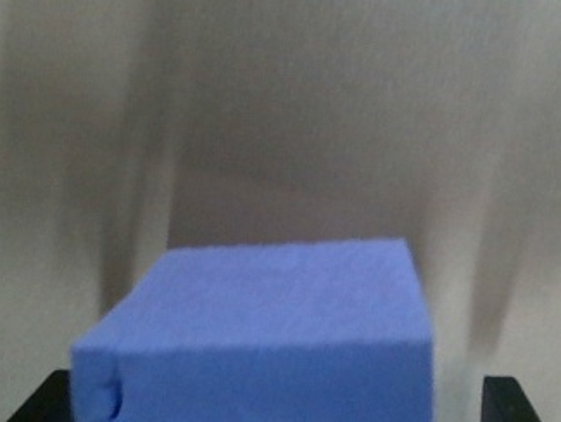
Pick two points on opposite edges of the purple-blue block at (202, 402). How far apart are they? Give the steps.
Actual span ≈ 5.9 cm
Opposite edges: (73, 402), (430, 402)
Span in pixels = 430 - 73 = 357 px
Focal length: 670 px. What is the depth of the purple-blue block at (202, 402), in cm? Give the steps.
Distance = focal length * actual span / span in pixels = 670 * 5.9 / 357 = 11.1 cm
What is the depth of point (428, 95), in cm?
15.9
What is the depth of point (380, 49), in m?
0.158
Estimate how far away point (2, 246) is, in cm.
16.7
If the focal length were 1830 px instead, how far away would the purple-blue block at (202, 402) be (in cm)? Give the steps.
Distance = focal length * actual span / span in pixels = 1830 * 5.9 / 357 = 30.2 cm
